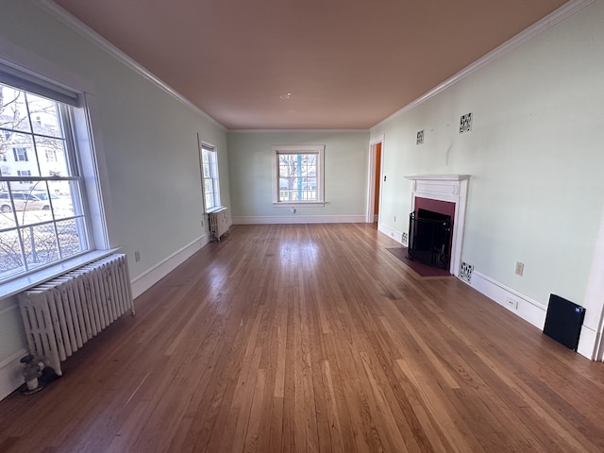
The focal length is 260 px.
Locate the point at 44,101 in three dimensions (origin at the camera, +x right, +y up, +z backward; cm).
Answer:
(-192, 93, -195)

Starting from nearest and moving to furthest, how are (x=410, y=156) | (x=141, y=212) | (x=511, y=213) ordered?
(x=511, y=213)
(x=141, y=212)
(x=410, y=156)

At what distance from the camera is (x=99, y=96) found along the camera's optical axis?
2365 millimetres

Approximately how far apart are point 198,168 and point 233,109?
1.25 metres

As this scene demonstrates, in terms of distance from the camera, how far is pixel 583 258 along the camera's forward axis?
1.91 m

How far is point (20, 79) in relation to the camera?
1701mm

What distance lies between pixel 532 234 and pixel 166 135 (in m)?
4.36

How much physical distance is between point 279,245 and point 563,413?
4.16m

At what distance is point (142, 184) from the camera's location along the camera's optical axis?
3043mm

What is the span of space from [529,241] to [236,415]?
273cm

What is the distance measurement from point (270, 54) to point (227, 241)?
12.4 ft

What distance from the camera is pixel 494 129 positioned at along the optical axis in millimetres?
2725

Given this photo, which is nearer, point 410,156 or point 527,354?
point 527,354

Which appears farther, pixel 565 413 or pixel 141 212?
pixel 141 212

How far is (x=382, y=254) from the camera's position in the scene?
4.45 metres

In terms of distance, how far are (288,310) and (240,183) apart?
17.0ft

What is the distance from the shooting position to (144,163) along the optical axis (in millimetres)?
3102

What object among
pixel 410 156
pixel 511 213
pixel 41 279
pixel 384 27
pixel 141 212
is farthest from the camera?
pixel 410 156

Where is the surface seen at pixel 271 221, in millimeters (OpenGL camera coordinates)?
(-870, 147, -7402)

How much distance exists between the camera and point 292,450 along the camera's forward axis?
127 centimetres

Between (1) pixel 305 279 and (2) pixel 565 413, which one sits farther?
(1) pixel 305 279

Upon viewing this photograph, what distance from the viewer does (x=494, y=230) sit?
2.76m

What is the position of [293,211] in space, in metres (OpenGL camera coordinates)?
(-0.23, 0.41, -7.34)
